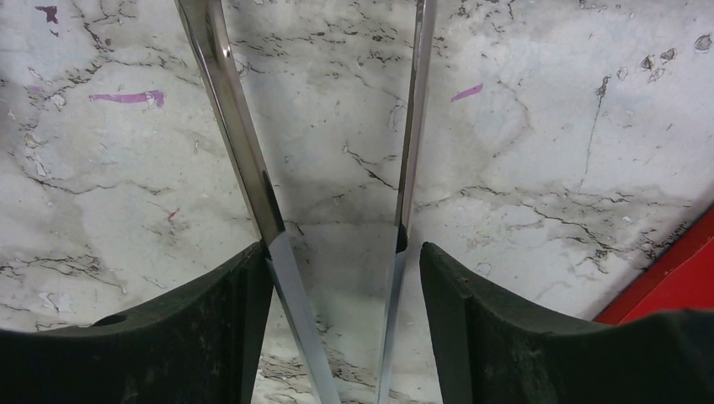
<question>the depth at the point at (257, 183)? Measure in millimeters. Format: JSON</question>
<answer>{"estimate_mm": 140}</answer>
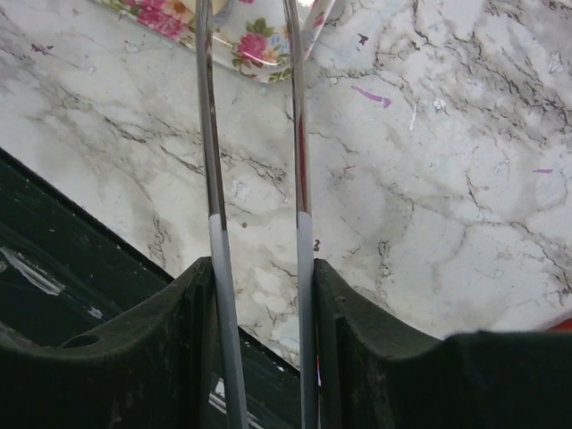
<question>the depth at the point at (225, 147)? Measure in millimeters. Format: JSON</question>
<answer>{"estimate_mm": 257}</answer>
